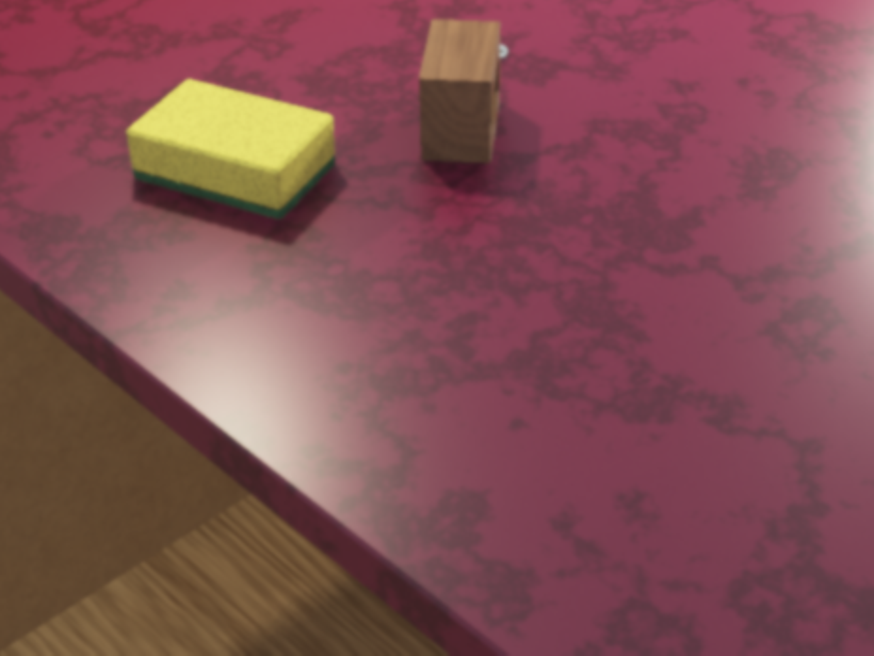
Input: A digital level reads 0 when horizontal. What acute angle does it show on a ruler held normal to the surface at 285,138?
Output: About 90 degrees
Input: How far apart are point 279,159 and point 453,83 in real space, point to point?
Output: About 0.111m
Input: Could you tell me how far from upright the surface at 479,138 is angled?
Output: About 0 degrees
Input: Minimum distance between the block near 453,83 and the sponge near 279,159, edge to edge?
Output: About 0.051m
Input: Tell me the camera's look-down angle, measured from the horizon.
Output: About 39 degrees
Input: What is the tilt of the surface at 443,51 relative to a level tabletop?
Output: About 0 degrees
